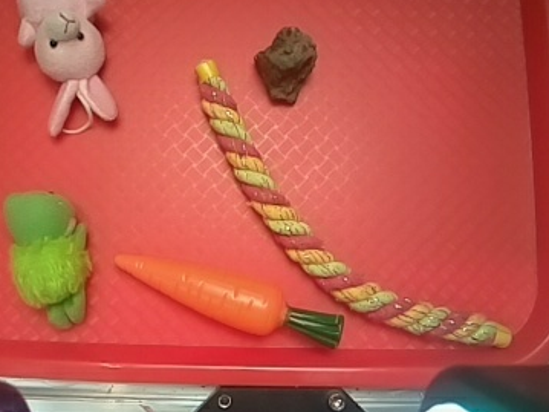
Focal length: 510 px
Prompt: If a person looks straight into the lens, is the rock on their right side relative to the green plush at <46, 259>?
[a] yes
[b] no
Response: [b]

Prompt: Which sideways nudge to the carrot is the risky one with the pink plush at <64, 35> nearby, right or left from the camera's view?
[a] left
[b] right
Response: [a]

Prompt: Which half of the frame is the worse place to drop a tool that must not touch the pink plush at <64, 35>, right or left?
[a] right
[b] left
Response: [b]

Prompt: Suppose someone pokes the green plush at <46, 259> so it slides right in the picture; does it go toward the centre or away from the centre of the frame?
[a] away from the centre
[b] toward the centre
Response: [b]

